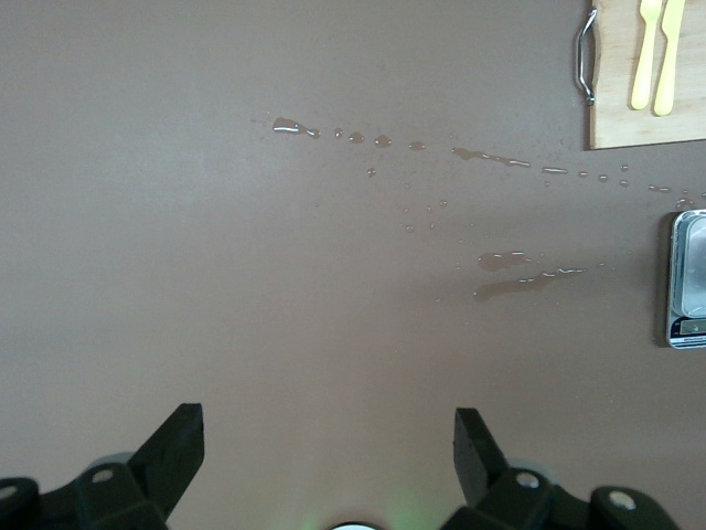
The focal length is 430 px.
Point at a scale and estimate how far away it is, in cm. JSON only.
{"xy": [687, 256], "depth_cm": 58.0}
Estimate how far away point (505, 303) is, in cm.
63.2
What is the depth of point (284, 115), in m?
0.576
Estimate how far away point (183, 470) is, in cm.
13.6
